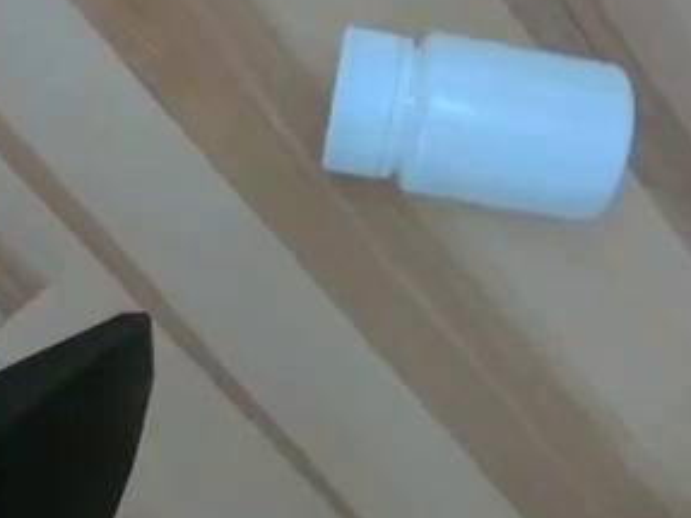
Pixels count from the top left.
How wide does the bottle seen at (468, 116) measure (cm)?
3.8 centimetres

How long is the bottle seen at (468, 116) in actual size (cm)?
6.9 centimetres

